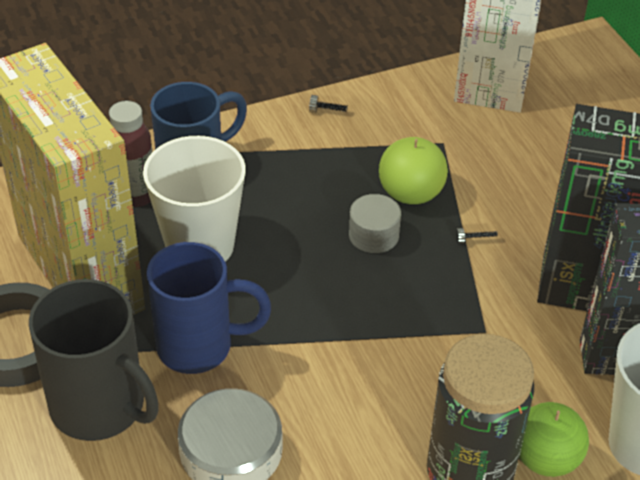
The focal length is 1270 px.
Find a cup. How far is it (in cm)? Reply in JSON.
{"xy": [192, 182], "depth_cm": 120.1}
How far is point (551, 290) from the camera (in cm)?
115.7
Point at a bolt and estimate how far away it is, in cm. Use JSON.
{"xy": [324, 105], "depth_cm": 134.3}
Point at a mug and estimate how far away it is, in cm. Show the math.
Position in the image: (95, 379)
Edge pixels: (67, 282), (112, 436)
Apparent span = √((112 - 67)² + (436 - 282)²) = 160 px
Real span ≈ 13.6 cm
Depth = focal length · real span / apparent span = 1270 · 13.6 / 160 = 108.0 cm
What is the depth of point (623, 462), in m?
1.05
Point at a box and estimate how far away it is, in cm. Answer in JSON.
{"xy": [588, 201], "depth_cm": 107.0}
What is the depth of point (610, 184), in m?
1.05
